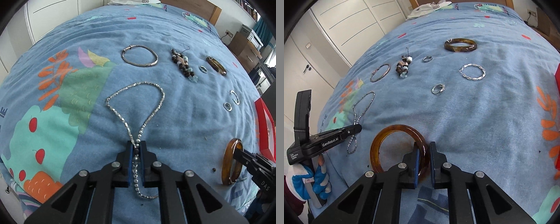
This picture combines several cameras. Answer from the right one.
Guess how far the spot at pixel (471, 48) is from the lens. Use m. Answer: 0.167m
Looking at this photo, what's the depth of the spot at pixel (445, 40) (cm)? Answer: 22.2cm
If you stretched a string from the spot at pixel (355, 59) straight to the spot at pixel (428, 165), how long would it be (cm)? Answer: 133.4cm
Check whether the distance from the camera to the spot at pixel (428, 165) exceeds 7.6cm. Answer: Yes
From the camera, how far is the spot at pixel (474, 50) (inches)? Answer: 6.5in
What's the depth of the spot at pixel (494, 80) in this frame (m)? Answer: 0.121m
